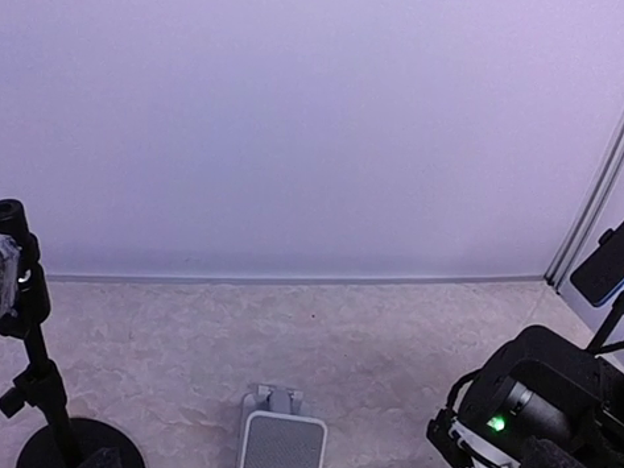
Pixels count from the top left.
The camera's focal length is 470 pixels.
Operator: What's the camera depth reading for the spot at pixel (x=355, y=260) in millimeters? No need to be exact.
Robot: 679
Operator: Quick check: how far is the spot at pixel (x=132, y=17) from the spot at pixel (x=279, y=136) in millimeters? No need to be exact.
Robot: 217
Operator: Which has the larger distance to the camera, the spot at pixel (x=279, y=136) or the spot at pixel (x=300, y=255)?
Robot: spot at pixel (x=300, y=255)
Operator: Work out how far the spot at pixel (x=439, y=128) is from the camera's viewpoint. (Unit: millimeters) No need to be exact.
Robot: 600
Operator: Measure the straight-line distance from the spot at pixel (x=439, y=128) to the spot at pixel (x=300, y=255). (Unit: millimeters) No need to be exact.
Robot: 258
